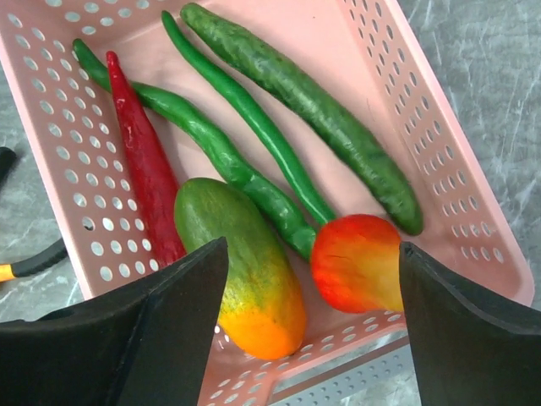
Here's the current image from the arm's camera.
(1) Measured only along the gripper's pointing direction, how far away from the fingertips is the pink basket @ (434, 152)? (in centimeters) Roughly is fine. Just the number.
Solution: 8
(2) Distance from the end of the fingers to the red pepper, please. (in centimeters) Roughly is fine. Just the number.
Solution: 16
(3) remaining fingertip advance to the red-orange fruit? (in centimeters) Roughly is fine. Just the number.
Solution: 2
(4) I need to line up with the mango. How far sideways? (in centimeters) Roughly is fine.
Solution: 3 left
